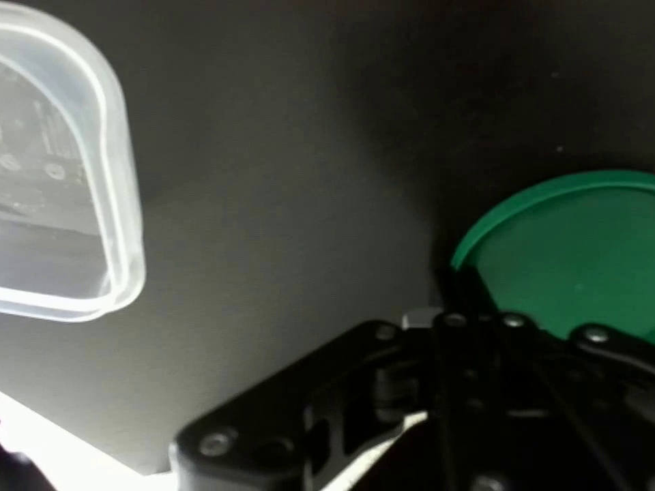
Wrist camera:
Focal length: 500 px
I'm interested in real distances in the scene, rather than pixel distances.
What's the spatial distance between the point at (214, 82) and the point at (260, 285)?
Answer:
0.080 m
What's the z-distance of the point at (379, 457) from the camera?
Answer:
0.086 m
Let me know the depth of the point at (242, 115).
Answer:
0.144 m
The point at (587, 330): less than 0.2 m from camera?
Answer:
Yes
